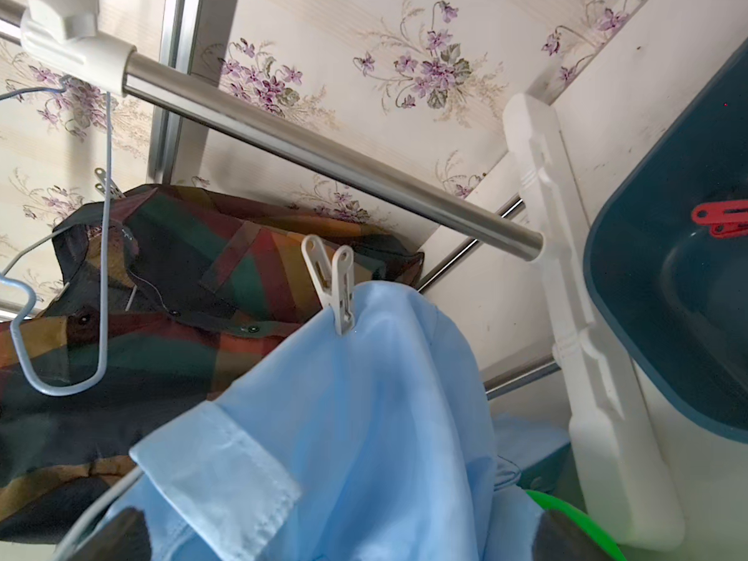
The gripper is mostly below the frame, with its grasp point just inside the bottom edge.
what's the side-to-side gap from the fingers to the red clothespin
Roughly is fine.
right by 23 centimetres

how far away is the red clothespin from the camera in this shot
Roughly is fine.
24 centimetres

